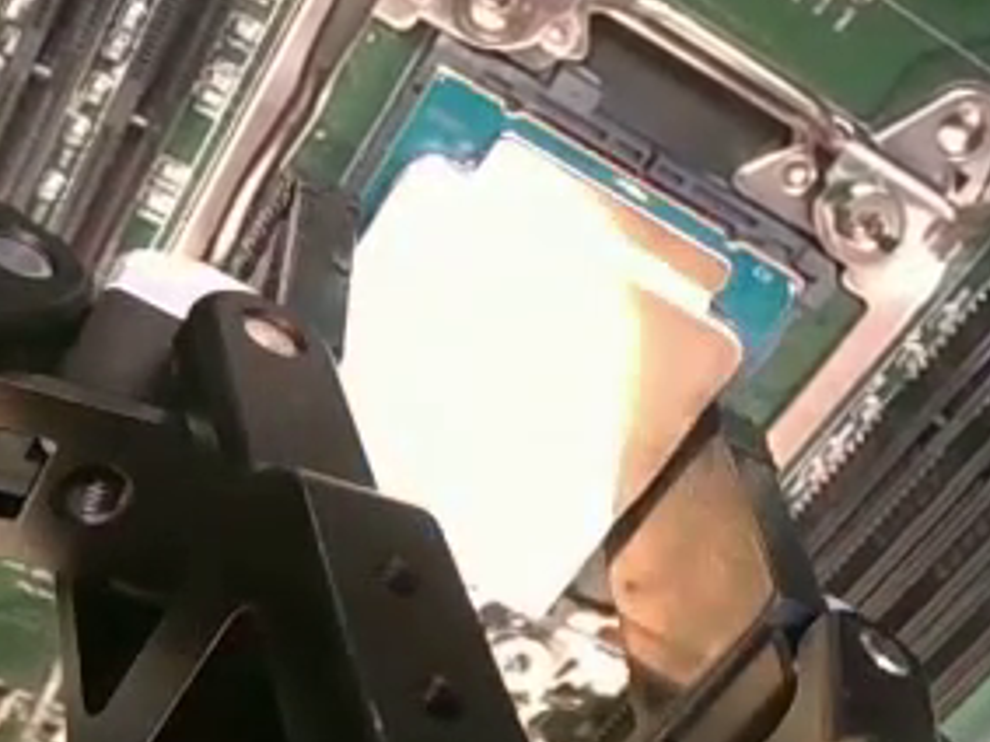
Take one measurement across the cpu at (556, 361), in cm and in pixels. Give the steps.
Physical span ≈ 4.2 cm
Endpoints: (372, 201), (665, 456)
Span in pixels = √((665 - 372)² + (456 - 201)²) = 388 px
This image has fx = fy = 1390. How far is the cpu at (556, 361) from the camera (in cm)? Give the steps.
Depth = focal length · physical span / span in pixels = 1390 · 4.2 / 388 = 15.0 cm
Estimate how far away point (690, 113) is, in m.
0.14
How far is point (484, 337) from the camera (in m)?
0.14
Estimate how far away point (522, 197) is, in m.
0.14
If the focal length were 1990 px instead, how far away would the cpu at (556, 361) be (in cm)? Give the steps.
Depth = focal length · physical span / span in pixels = 1990 · 4.2 / 388 = 21.5 cm
